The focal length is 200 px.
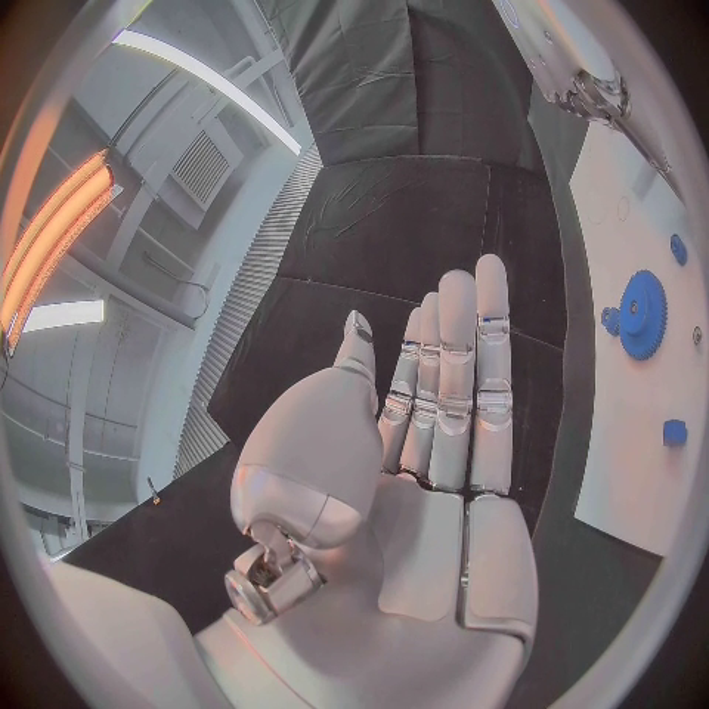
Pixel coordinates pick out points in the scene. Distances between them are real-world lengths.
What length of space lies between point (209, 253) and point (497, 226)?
93.67 inches

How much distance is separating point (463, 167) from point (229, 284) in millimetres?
1695

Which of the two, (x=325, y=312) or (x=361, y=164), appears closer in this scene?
(x=325, y=312)

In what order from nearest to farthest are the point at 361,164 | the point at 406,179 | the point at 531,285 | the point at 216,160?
the point at 531,285 < the point at 406,179 < the point at 361,164 < the point at 216,160

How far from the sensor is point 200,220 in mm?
1598

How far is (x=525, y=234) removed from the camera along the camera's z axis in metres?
0.59

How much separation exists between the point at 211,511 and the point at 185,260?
82.82 inches

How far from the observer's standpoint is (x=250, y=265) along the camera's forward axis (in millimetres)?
1327

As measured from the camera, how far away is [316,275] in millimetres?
977

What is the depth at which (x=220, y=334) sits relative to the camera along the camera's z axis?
1238mm

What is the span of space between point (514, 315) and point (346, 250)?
2.524 ft

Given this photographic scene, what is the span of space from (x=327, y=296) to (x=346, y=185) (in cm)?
68.3

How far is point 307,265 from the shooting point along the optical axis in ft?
3.38

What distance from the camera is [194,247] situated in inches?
64.81

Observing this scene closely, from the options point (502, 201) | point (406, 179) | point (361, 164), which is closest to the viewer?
point (502, 201)

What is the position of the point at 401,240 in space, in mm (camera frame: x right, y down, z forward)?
(194, -410, 825)

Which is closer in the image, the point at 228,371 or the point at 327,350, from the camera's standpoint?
the point at 327,350

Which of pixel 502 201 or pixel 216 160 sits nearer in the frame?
pixel 502 201

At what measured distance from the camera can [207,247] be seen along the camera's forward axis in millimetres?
1688

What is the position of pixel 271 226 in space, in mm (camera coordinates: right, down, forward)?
(-677, -809, 1375)

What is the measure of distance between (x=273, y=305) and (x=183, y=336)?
113.6 cm

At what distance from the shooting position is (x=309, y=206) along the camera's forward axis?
1216 mm

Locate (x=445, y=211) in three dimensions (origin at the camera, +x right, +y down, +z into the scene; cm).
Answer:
(39.8, -51.9, 77.1)
